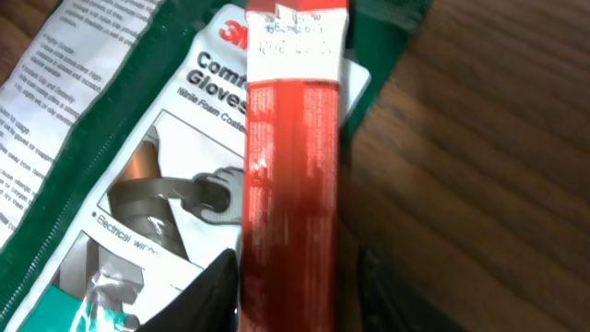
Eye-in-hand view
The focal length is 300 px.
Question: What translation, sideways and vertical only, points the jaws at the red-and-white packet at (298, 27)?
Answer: Approximately 0.2 cm to the right and 7.1 cm up.

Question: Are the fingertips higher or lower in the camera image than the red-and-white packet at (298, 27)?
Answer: The fingertips are lower in the camera image.

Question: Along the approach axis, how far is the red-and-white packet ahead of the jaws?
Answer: 2.9 cm in the pointing direction.

